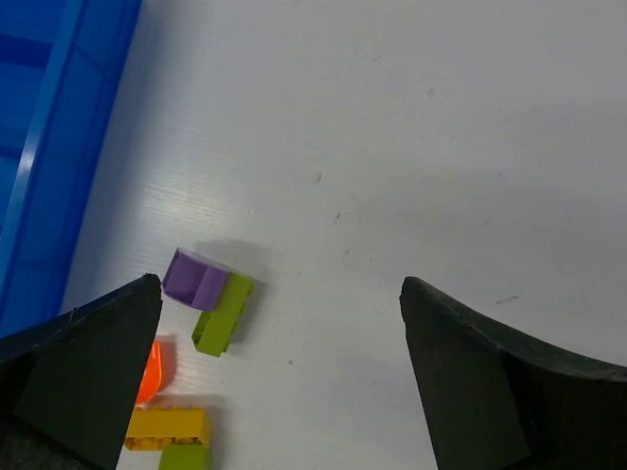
Of the purple lego seen at (194, 280) and the bright blue rectangular plastic tray seen at (35, 48), the object with the smaller distance to the gripper's fingertips is the purple lego.
From the camera's view, the hand is located, with respect to the yellow lego seen at (159, 427), on the right.
Vertical direction of the purple lego seen at (194, 280) from the yellow lego seen at (159, 427) in the frame: up
